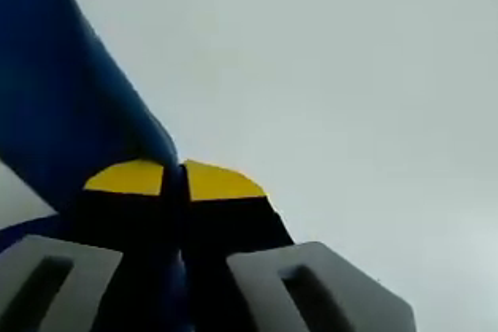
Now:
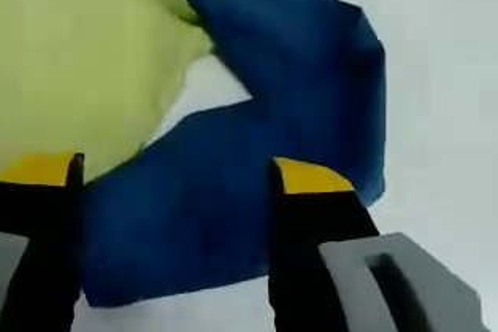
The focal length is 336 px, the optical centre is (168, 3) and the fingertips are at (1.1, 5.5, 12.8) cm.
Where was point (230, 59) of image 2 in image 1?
[18, 173]
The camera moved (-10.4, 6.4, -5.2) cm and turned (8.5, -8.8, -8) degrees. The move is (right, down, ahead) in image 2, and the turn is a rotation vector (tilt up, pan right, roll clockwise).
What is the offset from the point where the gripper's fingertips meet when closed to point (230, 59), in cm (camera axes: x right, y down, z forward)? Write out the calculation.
In image 1: (18, 173)
Lens distortion: too large to triangulate
Depth ≈ 18.9 cm
Right of the camera = (x − centre x) × depth ÷ focal length = (230 − 168) × 18.9 ÷ 336 = 3.5 cm
Down from the camera = (y − centre y) × depth ÷ focal length = (59 − 3) × 18.9 ÷ 336 = 3.1 cm
From the fingertips = (right, down, depth) − fingertips = (3.5, 3.1, 18.9) − (1.1, 5.5, 12.8) = (2.4, -2.4, 6.1) cm
If I closed now, would that point be between the fingertips? no
